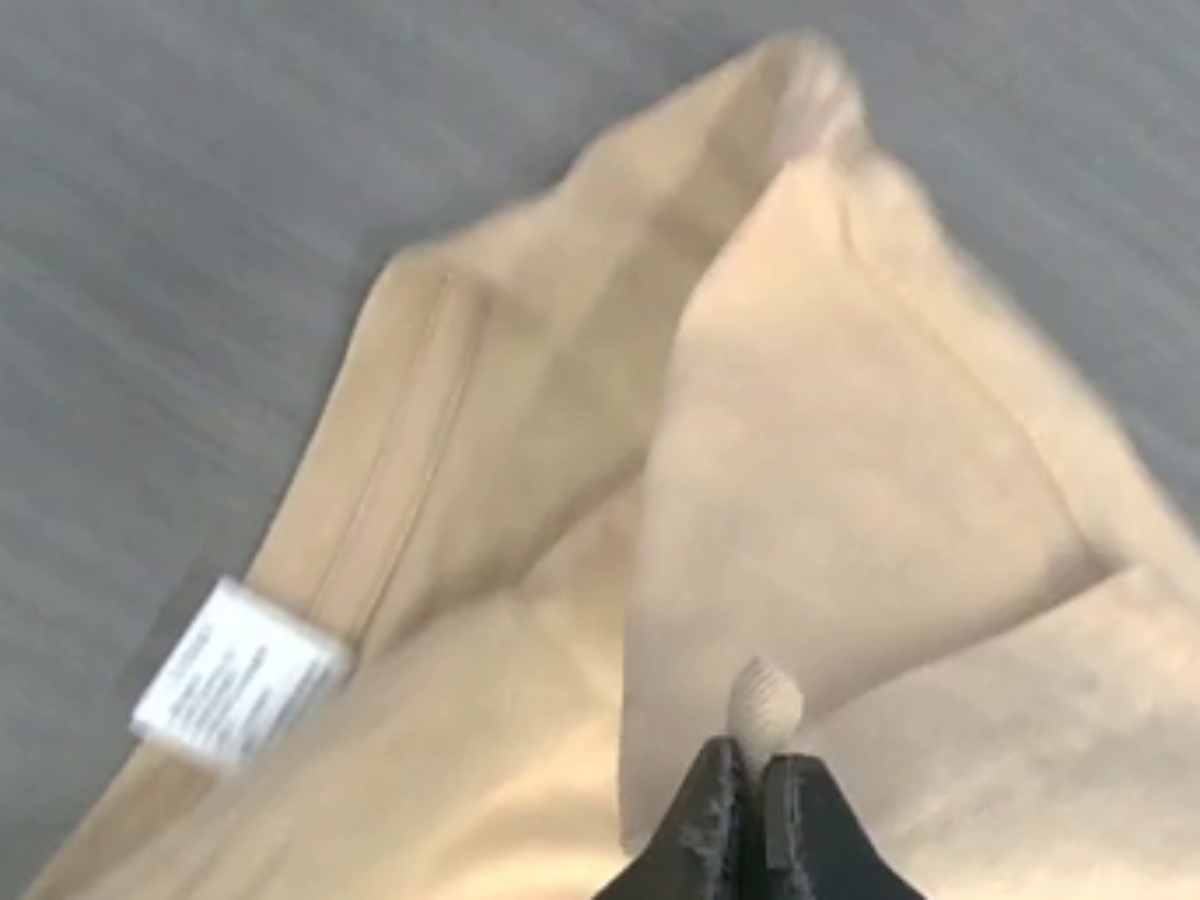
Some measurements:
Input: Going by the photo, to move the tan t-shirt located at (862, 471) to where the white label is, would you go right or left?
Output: left
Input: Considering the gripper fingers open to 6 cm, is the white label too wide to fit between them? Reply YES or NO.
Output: NO
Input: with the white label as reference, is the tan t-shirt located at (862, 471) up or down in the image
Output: up
